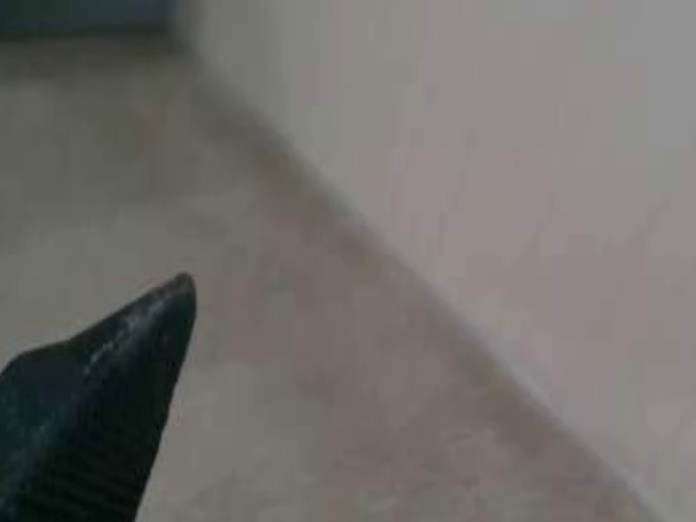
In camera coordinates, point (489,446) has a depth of 65.4 centimeters.
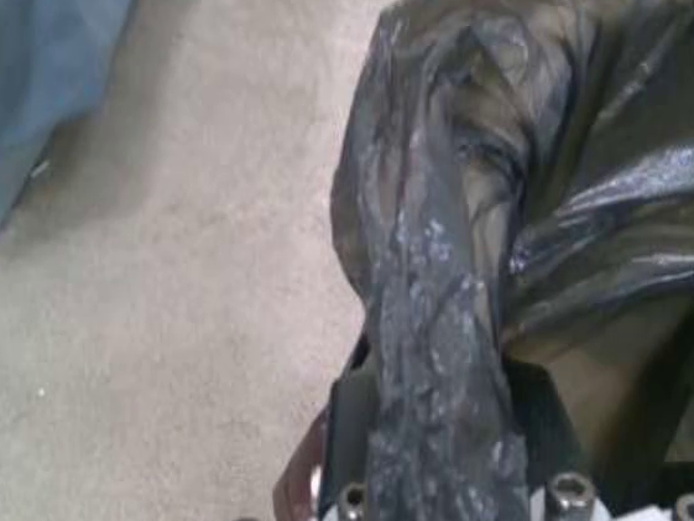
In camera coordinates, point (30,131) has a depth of 51.1 centimeters.
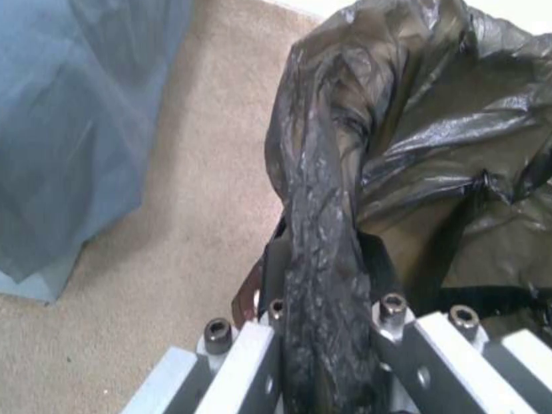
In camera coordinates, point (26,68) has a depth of 26.6 centimeters.
